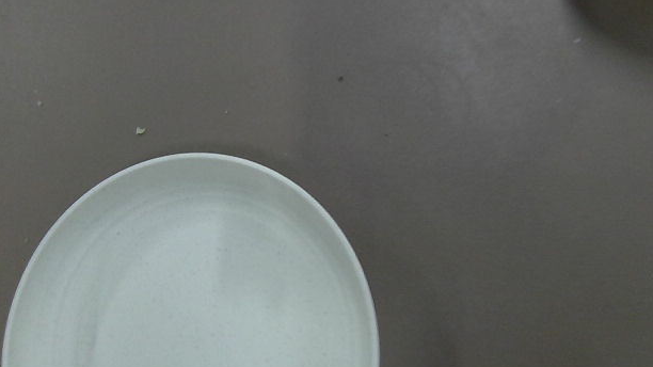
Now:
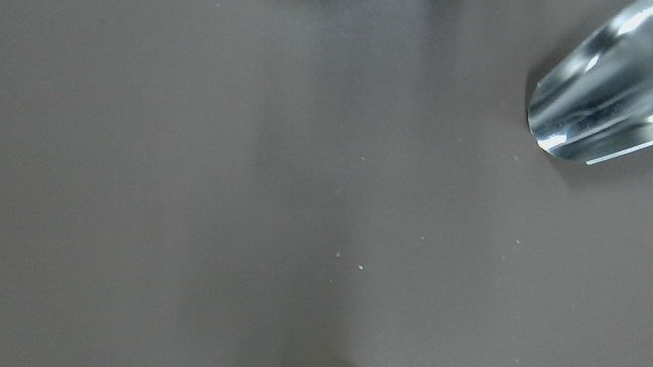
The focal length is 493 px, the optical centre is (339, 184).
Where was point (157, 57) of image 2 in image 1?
[476, 186]
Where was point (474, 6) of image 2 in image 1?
out of view
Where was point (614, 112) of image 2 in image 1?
out of view
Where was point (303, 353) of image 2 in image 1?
out of view
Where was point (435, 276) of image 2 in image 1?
out of view
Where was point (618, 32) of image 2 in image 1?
out of view
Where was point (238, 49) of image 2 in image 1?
[605, 169]
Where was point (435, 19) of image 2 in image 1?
out of view
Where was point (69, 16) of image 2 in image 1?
[338, 133]
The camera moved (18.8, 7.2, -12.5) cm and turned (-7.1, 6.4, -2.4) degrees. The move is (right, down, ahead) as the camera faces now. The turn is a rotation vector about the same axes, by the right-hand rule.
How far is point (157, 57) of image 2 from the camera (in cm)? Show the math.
Same point in image 1: (476, 186)
Lens distortion: small
With the camera's turn undone = (476, 186) rotated by (7.1, -6.4, 2.4) degrees = (420, 130)
Shift in x = 420 − 157 = 263 px
Pixels from centre = 420 − 339 = 81 px
Depth = (focal length × move right − pixels from centre × move ahead) ÷ shift = (493 × 18.8 − 81 × (-12.5)) ÷ 263 = (9268.4 − (-1012.5)) ÷ 263 = 10280.9 ÷ 263 = 39.1 cm
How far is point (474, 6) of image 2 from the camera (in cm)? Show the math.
Same point in image 1: out of view, so can't triangulate
Depth by eye ≈ 38.4 cm
